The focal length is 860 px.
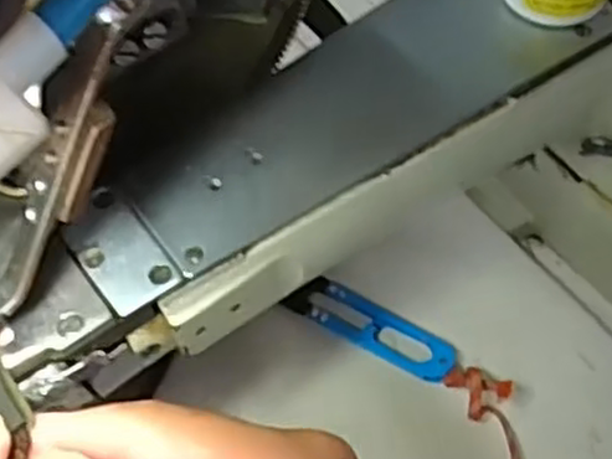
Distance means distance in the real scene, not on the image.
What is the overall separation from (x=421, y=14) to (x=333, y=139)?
0.197 feet

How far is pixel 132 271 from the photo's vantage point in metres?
0.25

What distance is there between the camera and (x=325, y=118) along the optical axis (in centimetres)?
27.6

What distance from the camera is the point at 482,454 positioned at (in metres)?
0.34

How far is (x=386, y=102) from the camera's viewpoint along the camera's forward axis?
0.28 metres

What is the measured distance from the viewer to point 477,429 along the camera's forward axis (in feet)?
1.13

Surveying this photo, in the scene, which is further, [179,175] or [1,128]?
[179,175]

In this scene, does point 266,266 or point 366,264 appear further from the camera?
point 366,264

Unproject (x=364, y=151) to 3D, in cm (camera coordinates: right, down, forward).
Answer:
(1.8, -2.4, 26.8)

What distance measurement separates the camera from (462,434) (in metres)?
0.34

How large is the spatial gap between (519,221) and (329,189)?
0.19m

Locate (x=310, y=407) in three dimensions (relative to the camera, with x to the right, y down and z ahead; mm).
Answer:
(2, 76, 361)

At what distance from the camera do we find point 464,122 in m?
0.27

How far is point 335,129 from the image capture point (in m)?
0.27

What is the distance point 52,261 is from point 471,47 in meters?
0.15

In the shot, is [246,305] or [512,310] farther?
[512,310]

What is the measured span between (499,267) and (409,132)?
5.79 inches

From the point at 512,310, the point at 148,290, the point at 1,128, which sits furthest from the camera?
the point at 512,310

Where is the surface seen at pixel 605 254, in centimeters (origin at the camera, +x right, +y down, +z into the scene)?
(13.8, 1.2, 39.3)

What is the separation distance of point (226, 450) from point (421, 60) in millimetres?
146

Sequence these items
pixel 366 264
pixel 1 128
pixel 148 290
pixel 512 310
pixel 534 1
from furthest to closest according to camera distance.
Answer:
1. pixel 366 264
2. pixel 512 310
3. pixel 534 1
4. pixel 148 290
5. pixel 1 128

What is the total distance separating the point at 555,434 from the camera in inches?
13.59

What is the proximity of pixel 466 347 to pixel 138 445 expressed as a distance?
0.647ft
